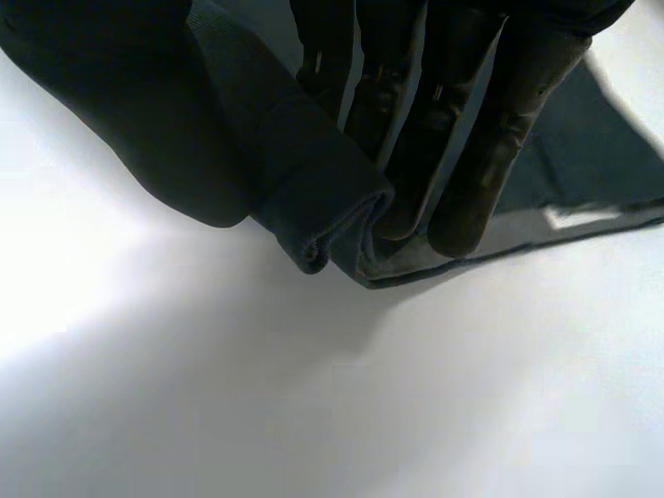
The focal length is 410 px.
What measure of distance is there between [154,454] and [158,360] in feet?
0.11

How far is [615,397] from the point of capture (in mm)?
221

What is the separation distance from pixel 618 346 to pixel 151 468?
253 millimetres

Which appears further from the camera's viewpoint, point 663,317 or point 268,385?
point 663,317

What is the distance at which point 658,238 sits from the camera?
283 mm

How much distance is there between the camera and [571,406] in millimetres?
209

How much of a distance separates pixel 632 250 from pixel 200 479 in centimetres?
29.4

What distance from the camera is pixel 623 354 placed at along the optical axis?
23.6 cm

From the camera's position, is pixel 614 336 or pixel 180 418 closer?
pixel 180 418

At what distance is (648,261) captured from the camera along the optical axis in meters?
0.28

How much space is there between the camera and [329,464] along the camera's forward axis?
16.4cm

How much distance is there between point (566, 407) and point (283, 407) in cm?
14.7

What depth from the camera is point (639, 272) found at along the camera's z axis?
269 mm

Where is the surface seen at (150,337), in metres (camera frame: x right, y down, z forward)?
(-0.072, 0.037, 0.165)

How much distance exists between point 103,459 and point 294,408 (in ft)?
0.24

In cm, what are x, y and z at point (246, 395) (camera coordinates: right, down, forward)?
(-3.3, 6.1, 16.6)

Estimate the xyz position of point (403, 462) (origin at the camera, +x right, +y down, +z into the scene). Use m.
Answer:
(0.032, 0.092, 0.172)

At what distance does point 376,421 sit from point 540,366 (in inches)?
3.91

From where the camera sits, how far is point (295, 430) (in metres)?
0.17

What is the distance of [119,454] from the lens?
0.494 ft

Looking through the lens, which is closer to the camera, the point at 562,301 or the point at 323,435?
the point at 323,435
